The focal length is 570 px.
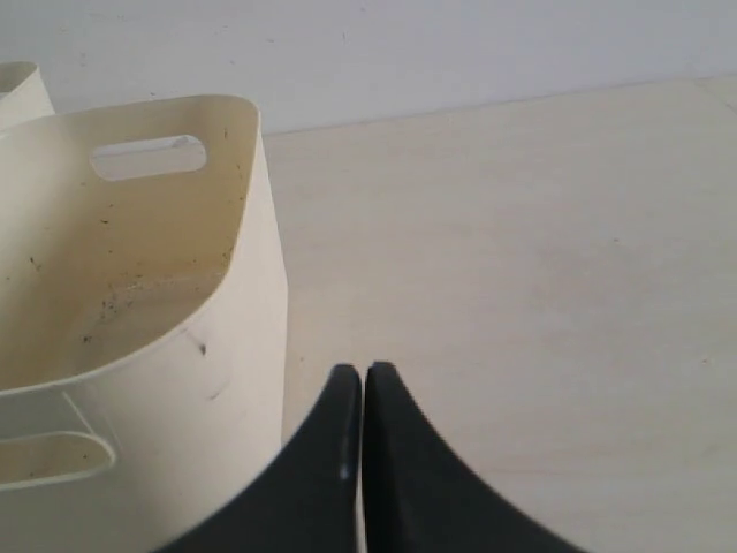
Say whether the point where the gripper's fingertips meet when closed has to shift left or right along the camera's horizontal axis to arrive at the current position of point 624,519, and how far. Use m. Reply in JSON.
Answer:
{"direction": "right", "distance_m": 0.119}

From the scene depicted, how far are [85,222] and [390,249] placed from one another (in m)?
0.225

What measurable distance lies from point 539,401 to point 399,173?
29.5 centimetres

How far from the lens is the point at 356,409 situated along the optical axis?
0.095m

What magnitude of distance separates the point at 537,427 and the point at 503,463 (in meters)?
0.029

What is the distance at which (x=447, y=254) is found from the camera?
1.448ft

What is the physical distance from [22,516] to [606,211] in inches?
16.77

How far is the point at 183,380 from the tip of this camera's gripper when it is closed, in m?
0.089

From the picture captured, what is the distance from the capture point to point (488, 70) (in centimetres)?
63.4

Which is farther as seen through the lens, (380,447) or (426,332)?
(426,332)

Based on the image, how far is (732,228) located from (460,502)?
0.438 metres

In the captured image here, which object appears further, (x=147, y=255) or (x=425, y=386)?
(x=147, y=255)

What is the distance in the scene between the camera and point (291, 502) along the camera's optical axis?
0.068m

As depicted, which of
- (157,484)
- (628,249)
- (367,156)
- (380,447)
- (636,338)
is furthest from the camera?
(367,156)

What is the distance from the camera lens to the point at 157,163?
639 millimetres

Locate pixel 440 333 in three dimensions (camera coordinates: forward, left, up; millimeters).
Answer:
(372, -49, -53)

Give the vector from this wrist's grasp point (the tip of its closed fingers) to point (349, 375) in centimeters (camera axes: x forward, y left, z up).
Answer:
(-1.2, 0.3, 0.8)

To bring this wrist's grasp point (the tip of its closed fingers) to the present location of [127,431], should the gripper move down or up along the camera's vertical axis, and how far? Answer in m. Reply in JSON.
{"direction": "down", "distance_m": 0.025}

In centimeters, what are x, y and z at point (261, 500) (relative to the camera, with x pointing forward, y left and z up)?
(6.9, 1.3, -3.0)

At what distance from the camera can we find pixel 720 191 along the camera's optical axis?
461mm

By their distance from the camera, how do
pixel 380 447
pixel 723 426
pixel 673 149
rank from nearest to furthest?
pixel 380 447
pixel 723 426
pixel 673 149

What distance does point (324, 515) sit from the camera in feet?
0.214

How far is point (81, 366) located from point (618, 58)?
0.608 m

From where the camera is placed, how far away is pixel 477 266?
0.424 m

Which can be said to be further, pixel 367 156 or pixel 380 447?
pixel 367 156

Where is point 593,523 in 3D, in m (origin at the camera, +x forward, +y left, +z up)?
(0.263, -0.104, -0.124)

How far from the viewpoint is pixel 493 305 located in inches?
15.24
